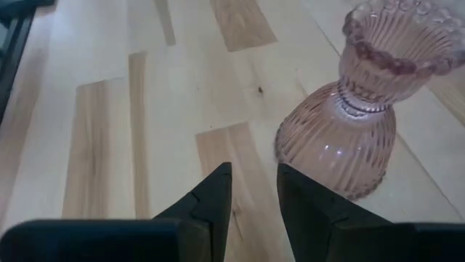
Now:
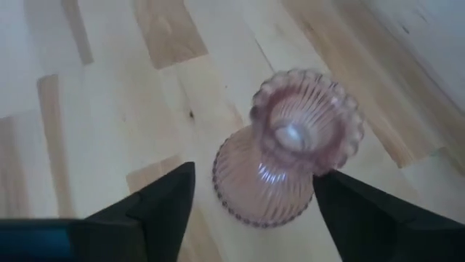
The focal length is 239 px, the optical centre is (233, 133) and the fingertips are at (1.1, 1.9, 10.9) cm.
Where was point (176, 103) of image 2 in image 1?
[247, 80]
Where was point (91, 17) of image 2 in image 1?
[178, 13]
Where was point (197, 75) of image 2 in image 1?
[267, 58]
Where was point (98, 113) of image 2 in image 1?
[176, 83]
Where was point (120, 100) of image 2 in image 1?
[196, 74]
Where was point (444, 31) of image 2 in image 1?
out of view
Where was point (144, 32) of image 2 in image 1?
[221, 24]
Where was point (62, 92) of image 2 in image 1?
[147, 65]
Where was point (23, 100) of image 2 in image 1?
[113, 69]
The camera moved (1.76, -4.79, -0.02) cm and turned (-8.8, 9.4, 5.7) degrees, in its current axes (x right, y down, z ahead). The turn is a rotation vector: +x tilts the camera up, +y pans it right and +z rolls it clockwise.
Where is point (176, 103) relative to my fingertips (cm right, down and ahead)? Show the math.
Match in image 1: (247, 80)
Lens distortion: small
Corrected for the turn = (247, 80) rotated by (8.8, -9.4, -5.7) degrees = (200, 40)
Shift in y = 40 − 103 = -63 px
Pixels from centre = 40 − 133 = -93 px
Depth = (focal length × move down − pixels from centre × move ahead) ÷ shift = (239 × (-4.79) − (-93) × (-0.02)) ÷ (-63) = (-1144.81 − 1.86) ÷ (-63) = -1146.67 ÷ (-63) = 18.2 cm
Right of the camera = (x − centre x) × depth ÷ focal length = (176 − 233) × 18.2 ÷ 239 = -4.3 cm
Down from the camera = (y − centre y) × depth ÷ focal length = (103 − 133) × 18.2 ÷ 239 = -2.3 cm
From the fingertips = (right, down, depth) − fingertips = (-4.3, -2.3, 18.2) − (1.1, 1.9, 10.9) = (-5.4, -4.2, 7.3) cm
Between the fingers? no
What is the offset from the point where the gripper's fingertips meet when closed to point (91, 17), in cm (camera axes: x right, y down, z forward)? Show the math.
Match in image 1: (178, 13)
Lens distortion: small
Corrected for the turn = (178, 13) rotated by (8.8, -9.4, -5.7) degrees = (111, -37)
Shift in y = -37 − 17 = -54 px
Pixels from centre = -37 − 133 = -170 px
Depth = (focal length × move down − pixels from centre × move ahead) ÷ shift = (239 × (-4.79) − (-170) × (-0.02)) ÷ (-54) = (-1144.81 − 3.4) ÷ (-54) = -1148.21 ÷ (-54) = 21.3 cm
Right of the camera ≈ -12.8 cm
Down from the camera ≈ -10.5 cm
From the fingertips = (right, down, depth) − fingertips = (-12.8, -10.5, 21.3) − (1.1, 1.9, 10.9) = (-13.9, -12.4, 10.4) cm
Between the fingers? no
